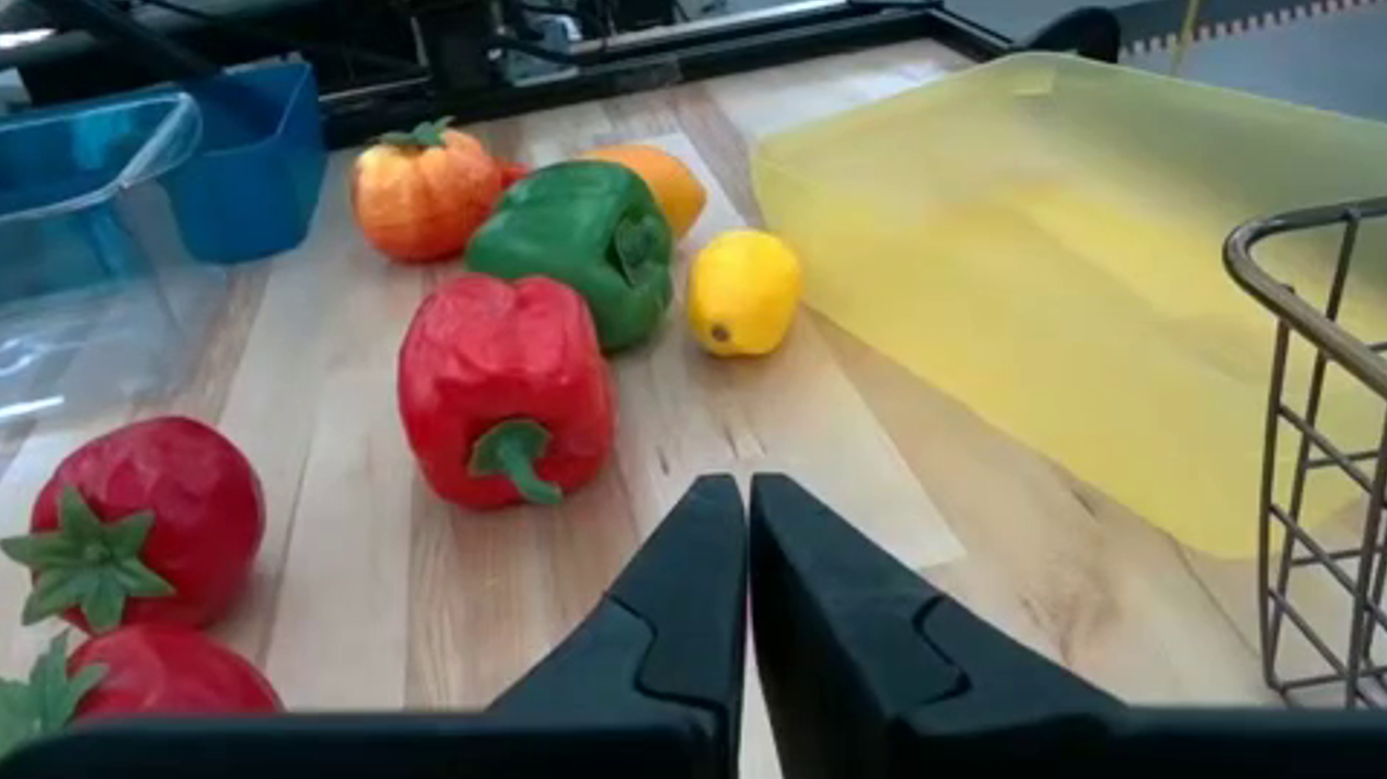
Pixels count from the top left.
If I'm facing the camera, should I look to my right or left of the red pepper seen at 505,372 to find the red tomato seen at 163,467?
Answer:
right
Interpolating halfway from the red pepper seen at 505,372 toward the red tomato seen at 163,467, is the new point to the right or left of where you started?
Answer:
left
